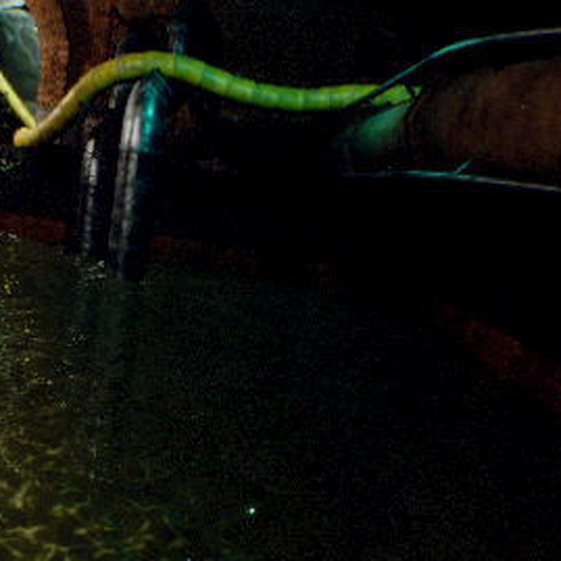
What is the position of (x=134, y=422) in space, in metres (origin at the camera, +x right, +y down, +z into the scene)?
(-3.13, 3.03, 13.52)

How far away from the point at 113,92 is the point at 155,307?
450 centimetres

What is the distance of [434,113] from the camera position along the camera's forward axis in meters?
6.73

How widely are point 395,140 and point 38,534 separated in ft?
25.8

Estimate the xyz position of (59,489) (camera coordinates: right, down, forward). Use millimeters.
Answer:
(-4022, 3785, 11227)

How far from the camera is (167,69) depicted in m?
11.9

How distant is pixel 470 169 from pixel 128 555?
7586 millimetres

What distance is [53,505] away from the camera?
35.5 ft

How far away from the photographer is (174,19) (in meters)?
14.2

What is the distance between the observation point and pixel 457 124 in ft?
20.6

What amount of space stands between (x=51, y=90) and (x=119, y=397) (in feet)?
25.3

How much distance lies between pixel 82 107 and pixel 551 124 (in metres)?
8.67

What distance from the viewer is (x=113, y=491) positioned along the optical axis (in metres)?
11.3

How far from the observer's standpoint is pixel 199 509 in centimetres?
1159

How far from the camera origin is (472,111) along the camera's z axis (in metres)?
6.10

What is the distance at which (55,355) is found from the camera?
41.1 feet

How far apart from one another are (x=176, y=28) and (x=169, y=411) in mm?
7765

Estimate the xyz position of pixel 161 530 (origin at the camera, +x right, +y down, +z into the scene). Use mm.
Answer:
(-2076, 4343, 10852)
